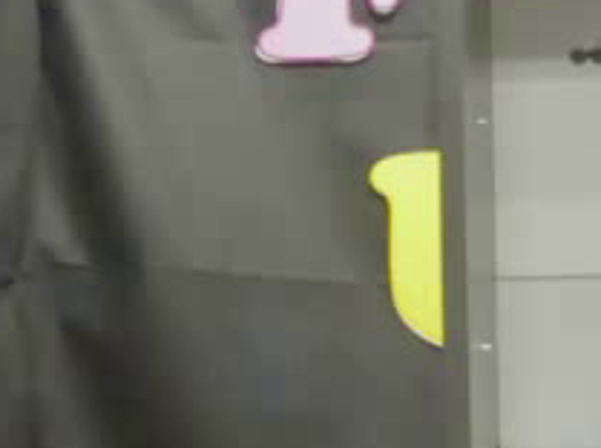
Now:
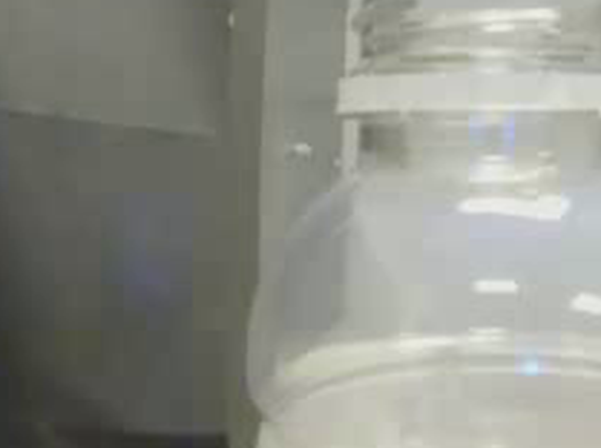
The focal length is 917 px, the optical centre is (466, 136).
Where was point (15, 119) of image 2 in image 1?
[187, 275]
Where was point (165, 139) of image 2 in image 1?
[323, 288]
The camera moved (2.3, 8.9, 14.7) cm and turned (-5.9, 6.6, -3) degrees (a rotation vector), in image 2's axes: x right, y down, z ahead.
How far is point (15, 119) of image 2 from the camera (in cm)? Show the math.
Match in image 1: (187, 275)
Lens distortion: too large to triangulate
Depth: about 103.3 cm
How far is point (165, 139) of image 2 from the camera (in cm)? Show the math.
Match in image 1: (323, 288)
Lens distortion: too large to triangulate
Depth: about 105.8 cm
